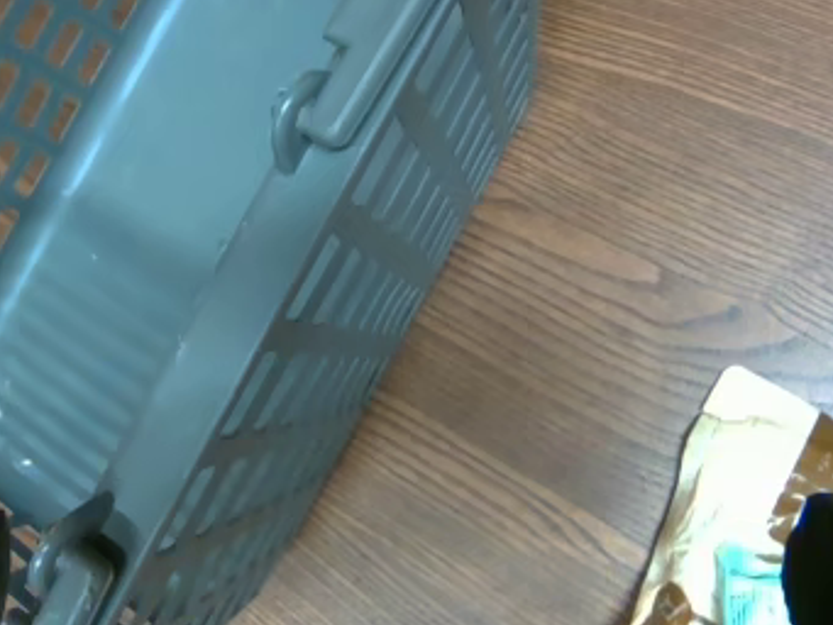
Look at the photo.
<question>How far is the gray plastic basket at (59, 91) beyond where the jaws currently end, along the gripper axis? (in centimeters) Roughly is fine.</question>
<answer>around 36 cm</answer>
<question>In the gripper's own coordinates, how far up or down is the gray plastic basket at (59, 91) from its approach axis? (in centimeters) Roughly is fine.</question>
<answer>down by 4 cm</answer>
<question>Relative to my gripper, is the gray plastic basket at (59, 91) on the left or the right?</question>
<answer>left</answer>
